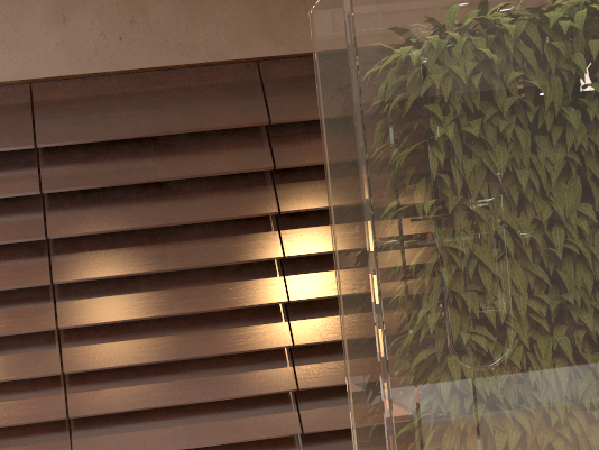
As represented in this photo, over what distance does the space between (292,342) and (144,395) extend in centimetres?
69

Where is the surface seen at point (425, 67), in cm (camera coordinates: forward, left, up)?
(231, -28, 35)

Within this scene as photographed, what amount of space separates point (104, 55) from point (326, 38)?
1.96 m

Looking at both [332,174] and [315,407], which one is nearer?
[332,174]

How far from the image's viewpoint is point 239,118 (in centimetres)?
422

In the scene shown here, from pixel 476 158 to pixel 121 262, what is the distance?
7.05 feet

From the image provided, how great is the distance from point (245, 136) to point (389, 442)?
2240 millimetres

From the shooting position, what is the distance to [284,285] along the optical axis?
14.0ft

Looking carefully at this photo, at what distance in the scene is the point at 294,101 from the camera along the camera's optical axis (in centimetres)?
430

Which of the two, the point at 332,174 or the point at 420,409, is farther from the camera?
the point at 332,174

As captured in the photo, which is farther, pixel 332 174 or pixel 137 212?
pixel 137 212

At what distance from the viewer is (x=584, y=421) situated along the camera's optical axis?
2367mm

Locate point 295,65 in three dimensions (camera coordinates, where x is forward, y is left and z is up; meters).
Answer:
(4.40, 0.02, 0.69)

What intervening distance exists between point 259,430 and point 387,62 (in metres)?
2.30

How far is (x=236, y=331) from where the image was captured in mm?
4225

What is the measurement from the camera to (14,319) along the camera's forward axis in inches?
159

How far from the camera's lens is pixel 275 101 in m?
4.29

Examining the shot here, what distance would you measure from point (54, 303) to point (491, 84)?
2481mm

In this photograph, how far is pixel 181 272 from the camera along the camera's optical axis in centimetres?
424

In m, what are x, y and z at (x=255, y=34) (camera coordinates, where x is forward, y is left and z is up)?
(4.31, 0.19, 0.81)

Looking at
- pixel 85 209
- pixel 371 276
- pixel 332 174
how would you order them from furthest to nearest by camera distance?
pixel 85 209, pixel 332 174, pixel 371 276

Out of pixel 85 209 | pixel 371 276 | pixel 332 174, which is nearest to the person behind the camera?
pixel 371 276

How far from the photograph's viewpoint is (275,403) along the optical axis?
4278 millimetres
